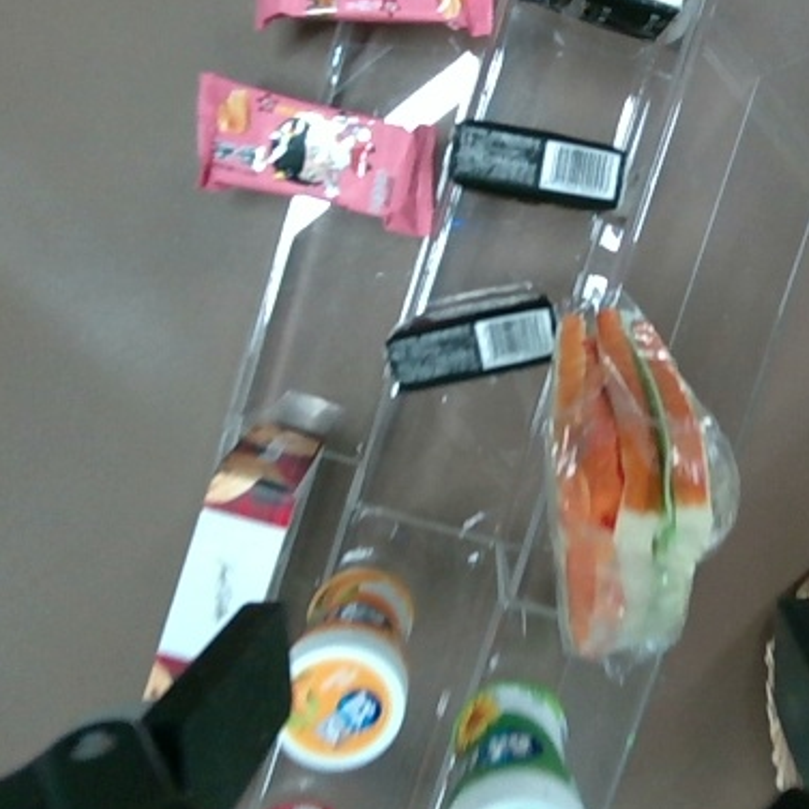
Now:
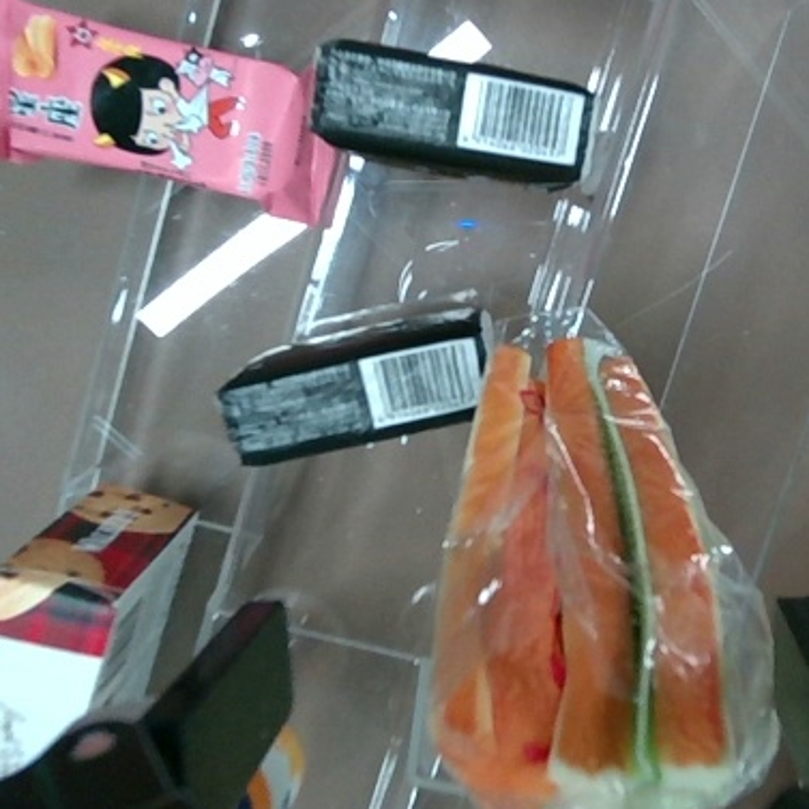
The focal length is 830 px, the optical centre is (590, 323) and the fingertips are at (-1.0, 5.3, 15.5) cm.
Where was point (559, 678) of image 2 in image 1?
[623, 476]
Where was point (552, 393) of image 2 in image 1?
[602, 342]
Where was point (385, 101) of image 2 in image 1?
[495, 159]
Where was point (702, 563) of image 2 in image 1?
[697, 424]
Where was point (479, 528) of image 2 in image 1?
[568, 412]
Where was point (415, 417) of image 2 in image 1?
[509, 361]
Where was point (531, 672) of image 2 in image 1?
[607, 474]
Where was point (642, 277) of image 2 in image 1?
[650, 275]
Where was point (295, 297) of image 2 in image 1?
[402, 287]
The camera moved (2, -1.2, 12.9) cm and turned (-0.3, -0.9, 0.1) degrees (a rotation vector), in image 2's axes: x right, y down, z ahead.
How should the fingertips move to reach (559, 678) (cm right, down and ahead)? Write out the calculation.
Match in image 1: (623, 476)
Lens distortion: small
Corrected for the turn = (623, 476) rotated by (0.3, 0.9, -0.1) degrees = (636, 472)
Disparity in y = 472 - 678 = -206 px
Pixels from centre = 472 - 323 = 149 px
Depth = (focal length × move down - pixels from centre × move ahead) / disparity = (830 × (-1.2) - 149 × 12.9) / (-206) = (-996 - 1922.1) / (-206) = -2918.1 / (-206) = 14.2 cm
Right of the camera = (x - centre x) × depth / focal length = (559 - 590) × 14.2 / 830 = -0.5 cm
Down from the camera = (y - centre y) × depth / focal length = (678 - 323) × 14.2 / 830 = 6.1 cm
Offset = (right, down, depth) - fingertips = (-0.5, 6.1, 14.2) - (-1.0, 5.3, 15.5) = (0.5, 0.8, -1.3) cm
Is that point where the fingertips would close? yes
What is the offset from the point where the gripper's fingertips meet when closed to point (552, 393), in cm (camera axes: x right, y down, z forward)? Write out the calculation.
Match in image 1: (602, 342)
Lens distortion: small
Corrected for the turn = (602, 342) rotated by (0.3, 0.9, -0.1) degrees = (615, 338)
Disparity in x = 615 - 552 = 63 px
Pixels from centre = 615 - 590 = 25 px
Depth = (focal length × move right - pixels from centre × move ahead) / disparity = (830 × 2 - 25 × 12.9) / 63 = (1660 - 322.5) / 63 = 1337.5 / 63 = 21.2 cm
Right of the camera = (x - centre x) × depth / focal length = (552 - 590) × 21.2 / 830 = -1.0 cm
Down from the camera = (y - centre y) × depth / focal length = (393 - 323) × 21.2 / 830 = 1.8 cm
Offset = (right, down, depth) - fingertips = (-1.0, 1.8, 21.2) - (-1.0, 5.3, 15.5) = (0.0, -3.5, 5.7) cm
Is that point where the fingertips would close? no
